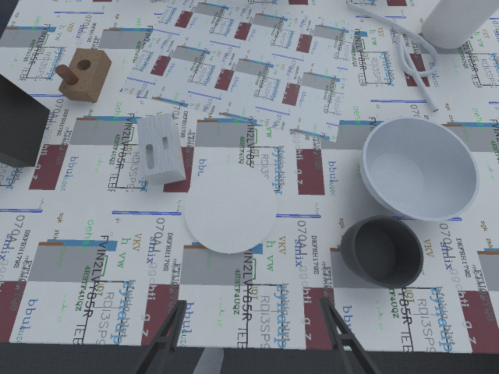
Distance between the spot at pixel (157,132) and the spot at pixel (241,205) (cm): 12.4
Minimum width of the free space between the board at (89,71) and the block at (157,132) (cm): 9.0
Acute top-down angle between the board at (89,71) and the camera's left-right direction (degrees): 84
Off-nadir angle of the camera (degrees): 17
